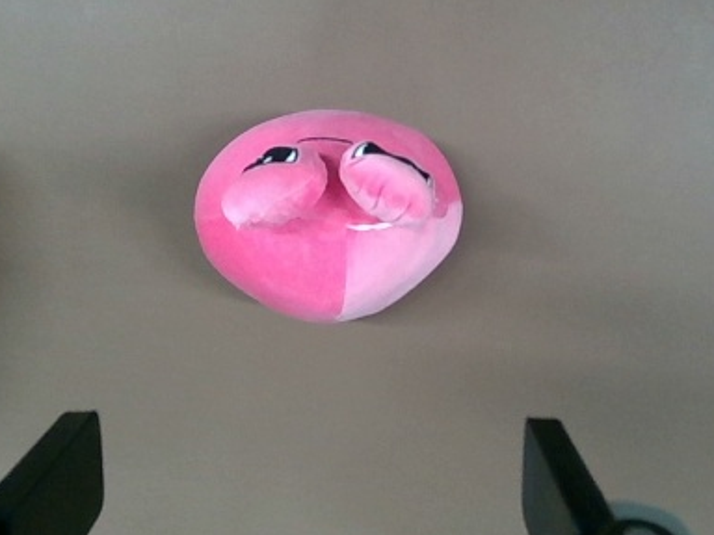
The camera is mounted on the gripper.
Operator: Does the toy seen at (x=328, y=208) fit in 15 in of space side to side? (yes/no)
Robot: yes
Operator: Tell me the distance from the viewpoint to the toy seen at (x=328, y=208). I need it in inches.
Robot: About 16.4 in.
